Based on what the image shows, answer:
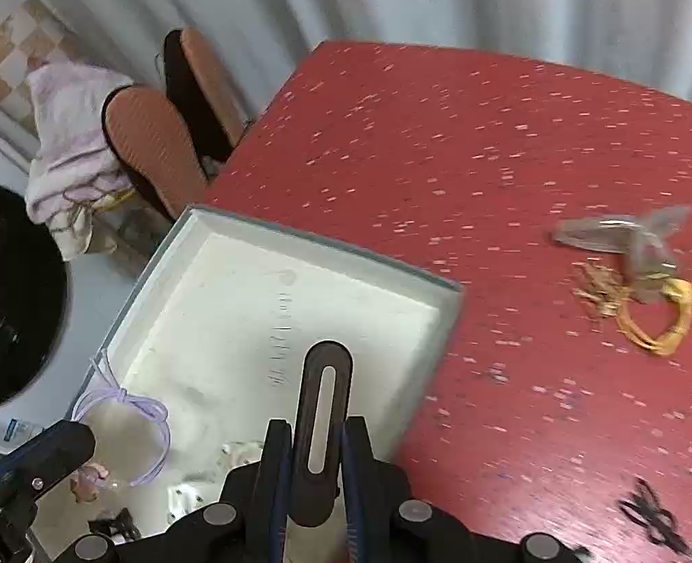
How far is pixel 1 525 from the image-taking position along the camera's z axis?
0.268ft

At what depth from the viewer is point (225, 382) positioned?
25.0cm

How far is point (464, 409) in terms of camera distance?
0.684ft

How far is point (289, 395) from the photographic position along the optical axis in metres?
0.234

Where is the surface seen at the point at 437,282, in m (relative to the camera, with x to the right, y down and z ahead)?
(0.047, 0.000, 0.214)

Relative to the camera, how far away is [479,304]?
0.234m

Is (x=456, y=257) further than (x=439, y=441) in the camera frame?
Yes

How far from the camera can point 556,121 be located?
0.285 metres

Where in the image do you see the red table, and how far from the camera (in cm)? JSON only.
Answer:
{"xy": [495, 148], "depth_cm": 28.5}

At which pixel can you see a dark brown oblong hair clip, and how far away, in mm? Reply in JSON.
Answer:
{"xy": [321, 408], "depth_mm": 120}

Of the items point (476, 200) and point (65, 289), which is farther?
point (65, 289)

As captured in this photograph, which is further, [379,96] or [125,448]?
[379,96]

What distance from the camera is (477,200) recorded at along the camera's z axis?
0.268 m

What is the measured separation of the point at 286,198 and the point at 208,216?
2.36 inches

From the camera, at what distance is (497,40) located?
425mm

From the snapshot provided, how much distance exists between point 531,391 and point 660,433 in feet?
0.270

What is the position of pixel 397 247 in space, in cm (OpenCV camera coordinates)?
(3.3, -2.1, 26.6)

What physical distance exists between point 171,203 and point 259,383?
38.1 cm

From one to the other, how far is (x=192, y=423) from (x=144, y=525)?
78mm
